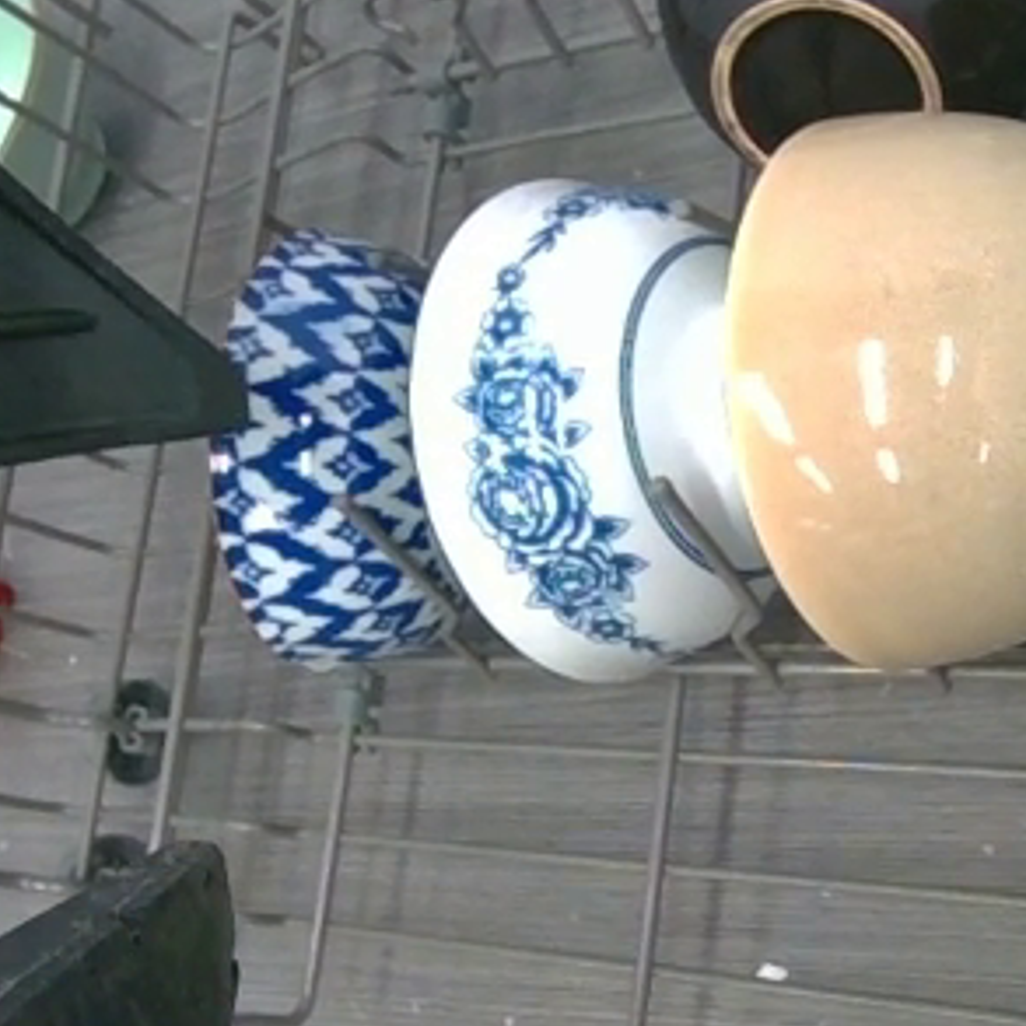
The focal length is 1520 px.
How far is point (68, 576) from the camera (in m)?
0.568
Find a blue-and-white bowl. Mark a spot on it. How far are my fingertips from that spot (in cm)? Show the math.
Where the fingertips would meet: pixel (653, 894), depth ≈ 14.9 cm
Blue-and-white bowl: pixel (337, 611), depth ≈ 37.2 cm
Ahead = object depth − fingertip depth = 37.2 − 14.9 = 22.3 cm
Right of the fingertips ≈ -8.2 cm
Down from the fingertips ≈ -4.2 cm
Straight-line distance = √(ahead² + right² + down²) = √(22.3² + (-8.2)² + (-4.2)²) = 24.1 cm
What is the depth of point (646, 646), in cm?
34.1
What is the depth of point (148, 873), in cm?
13.4
